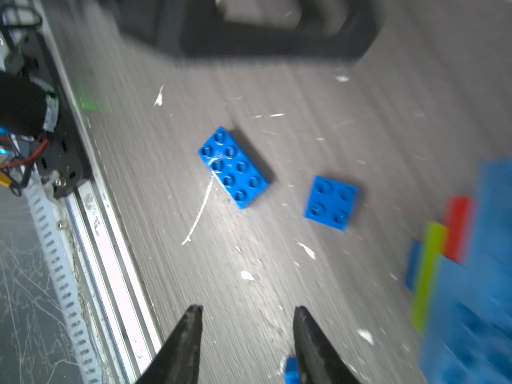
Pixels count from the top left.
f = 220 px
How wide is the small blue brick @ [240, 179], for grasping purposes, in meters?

Around 0.032m, I'd say.

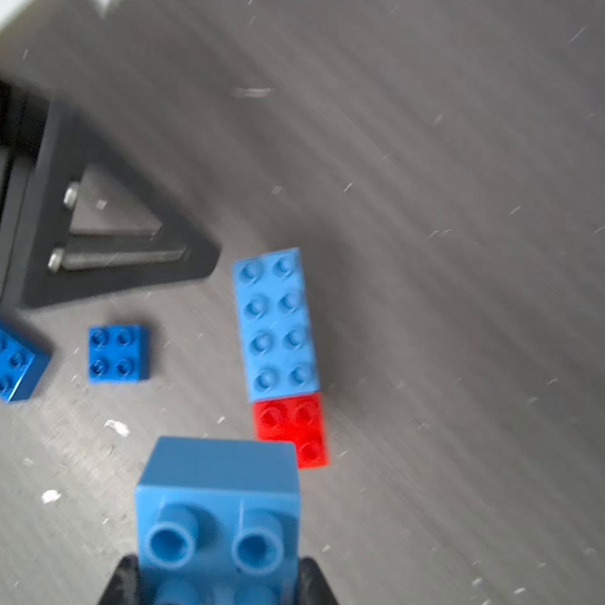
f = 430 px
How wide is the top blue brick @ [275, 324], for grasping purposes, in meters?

Around 0.032m, I'd say.

